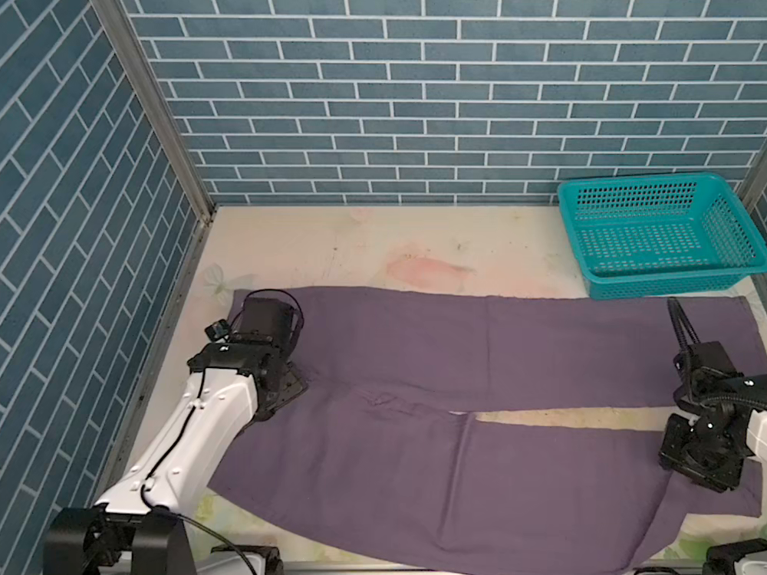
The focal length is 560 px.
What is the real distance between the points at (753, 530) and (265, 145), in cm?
107.2
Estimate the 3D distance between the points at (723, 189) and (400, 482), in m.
0.836
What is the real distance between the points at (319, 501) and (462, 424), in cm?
24.2
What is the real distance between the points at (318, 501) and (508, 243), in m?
0.604
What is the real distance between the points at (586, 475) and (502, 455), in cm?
13.3
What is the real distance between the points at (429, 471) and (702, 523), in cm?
41.0
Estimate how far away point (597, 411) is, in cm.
93.2
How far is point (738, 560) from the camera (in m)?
0.650
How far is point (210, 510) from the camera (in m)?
0.838
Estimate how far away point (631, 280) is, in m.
1.018
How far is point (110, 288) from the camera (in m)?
0.930
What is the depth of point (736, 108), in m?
1.080
